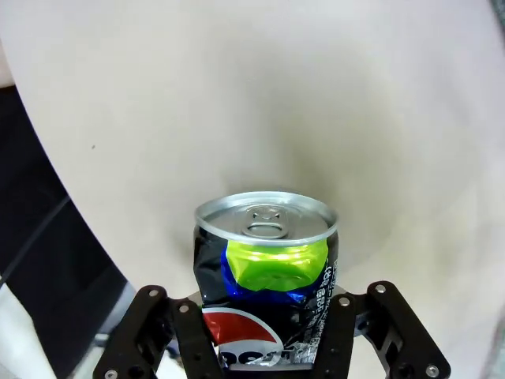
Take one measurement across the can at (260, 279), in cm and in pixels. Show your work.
Real size ≈ 5.3 cm
Edge pixels: (197, 282), (335, 276)
Apparent size = √((335 − 197)² + (282 − 276)²) = 138 px
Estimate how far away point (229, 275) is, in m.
0.096
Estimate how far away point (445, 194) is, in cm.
12.6
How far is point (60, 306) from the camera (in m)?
0.228
